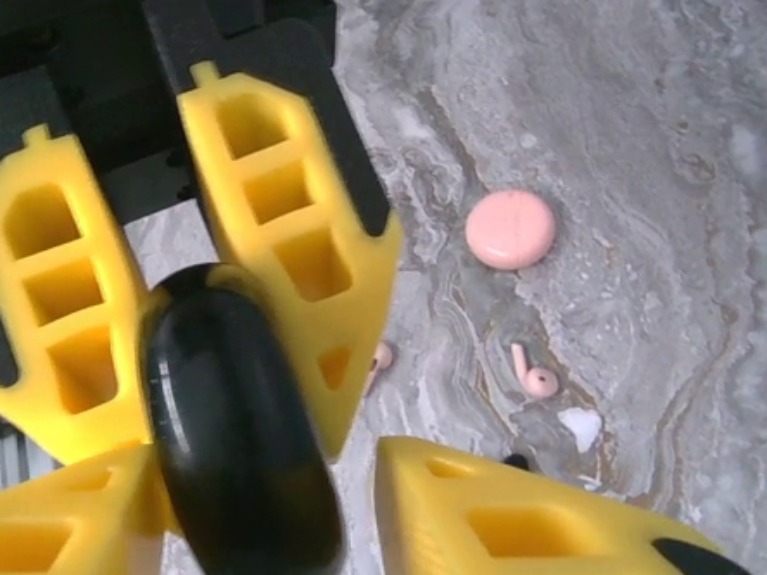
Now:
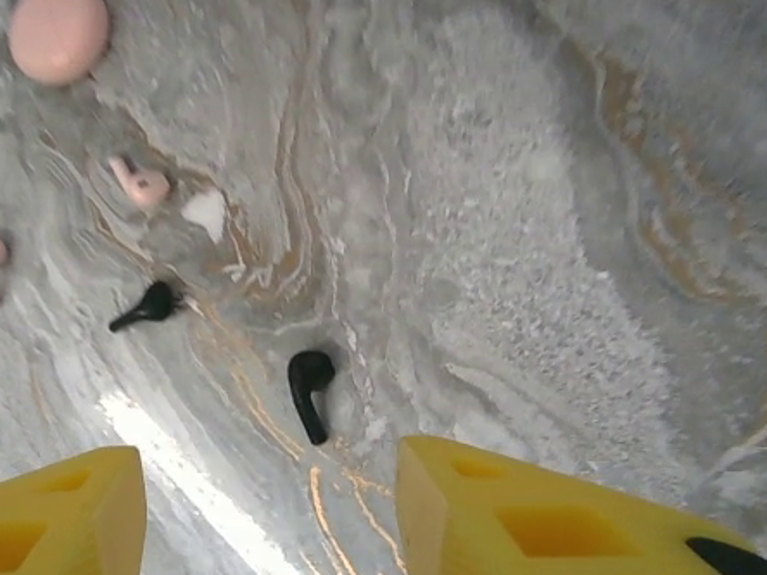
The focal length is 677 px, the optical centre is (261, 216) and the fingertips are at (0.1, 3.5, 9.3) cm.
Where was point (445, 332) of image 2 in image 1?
out of view
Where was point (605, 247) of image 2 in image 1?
out of view
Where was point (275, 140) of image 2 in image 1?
[666, 403]
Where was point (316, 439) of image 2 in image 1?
out of view
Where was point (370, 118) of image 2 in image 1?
[763, 432]
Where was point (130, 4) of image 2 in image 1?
[572, 238]
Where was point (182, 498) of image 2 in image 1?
out of view
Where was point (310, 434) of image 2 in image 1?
out of view
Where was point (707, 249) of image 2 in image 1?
out of view
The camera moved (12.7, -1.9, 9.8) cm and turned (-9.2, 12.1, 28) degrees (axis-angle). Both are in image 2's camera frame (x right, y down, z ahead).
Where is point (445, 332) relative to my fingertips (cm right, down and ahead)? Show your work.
Match in image 1: out of view, so can't triangulate
Depth by eye: about 22.9 cm
Right of the camera = (x - centre x) * depth / focal length = (445 - 261) * 22.9 / 677 = 6.2 cm
Down from the camera = (y - centre y) * depth / focal length = (332 - 216) * 22.9 / 677 = 3.9 cm
From the fingertips = (right, down, depth) - fingertips = (6.2, 3.9, 22.9) - (0.1, 3.5, 9.3) = (6.1, 0.4, 13.6) cm
If I closed now, would that point be between the fingertips? no
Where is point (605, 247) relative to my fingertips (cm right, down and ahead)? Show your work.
Match in image 1: out of view, so can't triangulate
Depth by eye: about 21.2 cm
Right of the camera = (x - centre x) * depth / focal length = (605 - 261) * 21.2 / 677 = 10.8 cm
Down from the camera = (y - centre y) * depth / focal length = (247 - 216) * 21.2 / 677 = 1.0 cm
From the fingertips = (right, down, depth) - fingertips = (10.8, 1.0, 21.2) - (0.1, 3.5, 9.3) = (10.7, -2.5, 11.9) cm
If I closed now, would that point be between the fingertips? no
